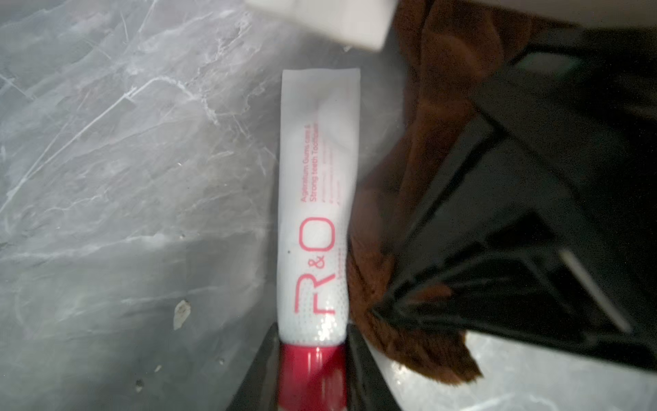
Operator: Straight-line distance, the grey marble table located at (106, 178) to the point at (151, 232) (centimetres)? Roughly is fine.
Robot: 5 centimetres
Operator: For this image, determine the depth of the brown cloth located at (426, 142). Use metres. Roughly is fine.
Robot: 0.11 metres
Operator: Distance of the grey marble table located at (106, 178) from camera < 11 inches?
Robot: yes
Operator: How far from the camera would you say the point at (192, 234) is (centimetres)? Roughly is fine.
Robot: 13 centimetres
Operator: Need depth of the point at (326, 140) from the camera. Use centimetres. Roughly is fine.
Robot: 12 centimetres
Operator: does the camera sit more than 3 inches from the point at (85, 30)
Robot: yes
